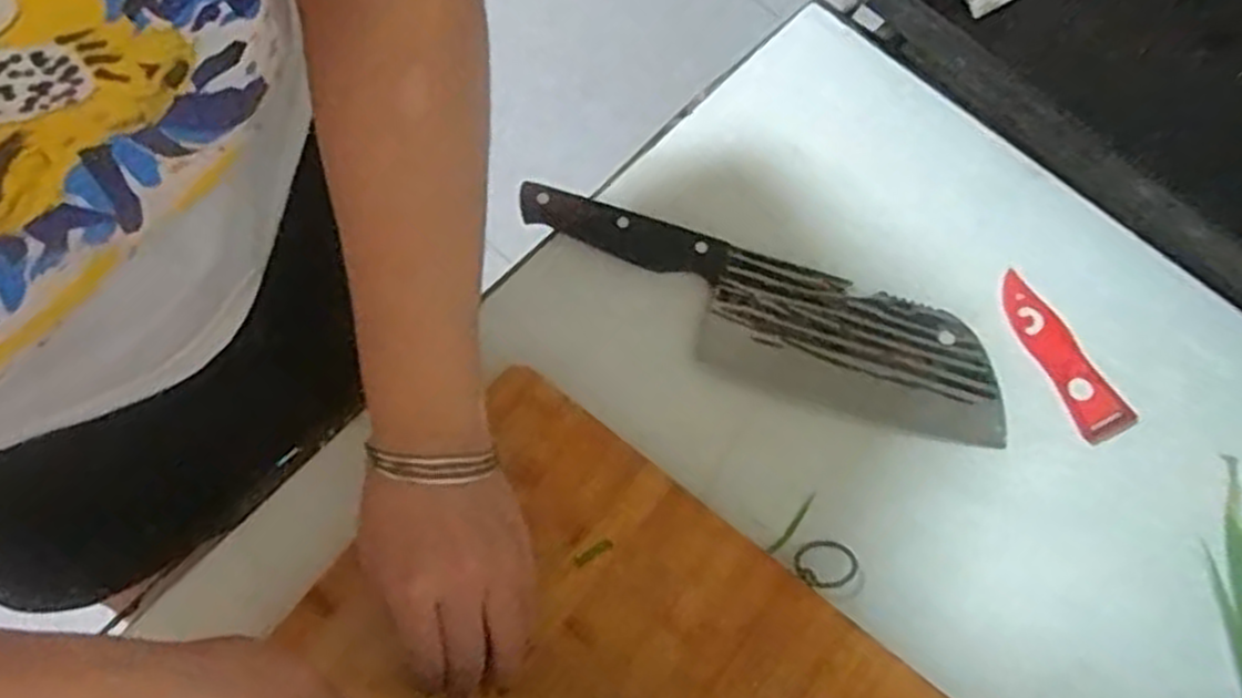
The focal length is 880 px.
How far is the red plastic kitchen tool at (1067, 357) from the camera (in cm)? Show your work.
Edges: (1001, 280), (1122, 433)
Real size across the line of sight ≈ 11.1 cm
Apparent size = √((1122 − 1001)² + (433 − 280)²) = 195 px
Depth = focal length × real size / apparent size = 880 × 11.1 / 195 = 50.1 cm
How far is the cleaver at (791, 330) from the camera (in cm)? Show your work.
Edges: (522, 221), (993, 369)
Real size across the line of sight ≈ 28.4 cm
Apparent size = √((993 − 522)² + (369 − 221)²) = 494 px
Depth = focal length × real size / apparent size = 880 × 28.4 / 494 = 50.6 cm
